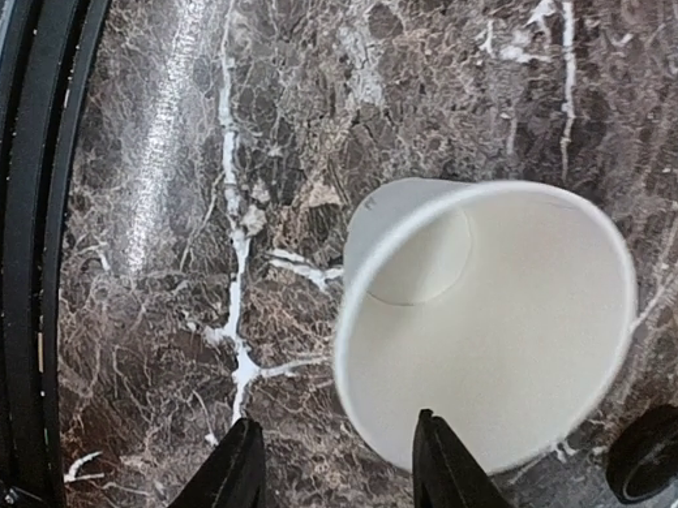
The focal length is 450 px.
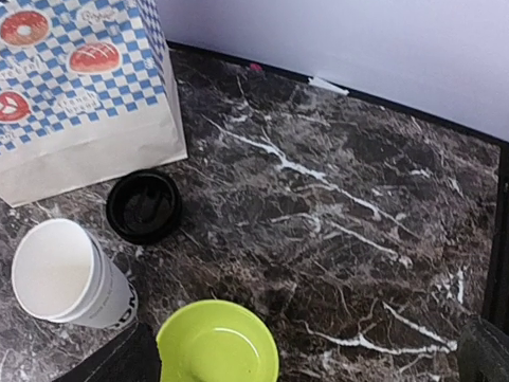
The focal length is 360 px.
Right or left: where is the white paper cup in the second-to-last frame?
Right

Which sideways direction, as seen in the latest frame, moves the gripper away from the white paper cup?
Right

